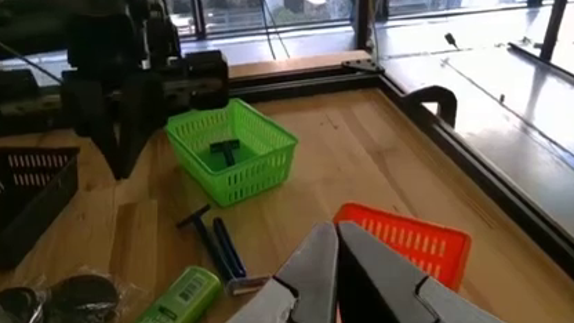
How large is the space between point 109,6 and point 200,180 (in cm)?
23.7

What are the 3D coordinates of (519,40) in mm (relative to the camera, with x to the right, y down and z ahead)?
(1804, -936, 3389)

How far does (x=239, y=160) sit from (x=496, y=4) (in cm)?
382.3

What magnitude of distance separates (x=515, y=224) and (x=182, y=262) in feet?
1.107

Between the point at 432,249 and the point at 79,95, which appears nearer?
the point at 79,95

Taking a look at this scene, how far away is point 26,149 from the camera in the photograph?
524 millimetres

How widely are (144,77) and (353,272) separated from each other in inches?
11.98

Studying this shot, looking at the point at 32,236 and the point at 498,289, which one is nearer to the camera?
the point at 498,289

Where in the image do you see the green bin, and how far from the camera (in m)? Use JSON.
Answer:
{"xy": [232, 151], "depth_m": 0.594}

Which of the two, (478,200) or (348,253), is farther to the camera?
(478,200)

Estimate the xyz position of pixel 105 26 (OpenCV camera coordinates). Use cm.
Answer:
(-13.3, -9.8, 32.8)

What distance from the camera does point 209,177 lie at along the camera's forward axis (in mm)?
476

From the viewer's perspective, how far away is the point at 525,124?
2341 millimetres

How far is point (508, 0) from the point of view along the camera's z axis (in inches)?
144.37

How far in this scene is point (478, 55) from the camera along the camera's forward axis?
3.250 m

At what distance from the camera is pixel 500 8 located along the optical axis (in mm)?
3707

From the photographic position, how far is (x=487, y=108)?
2535 mm

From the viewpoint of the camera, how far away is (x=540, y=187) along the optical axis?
1881mm
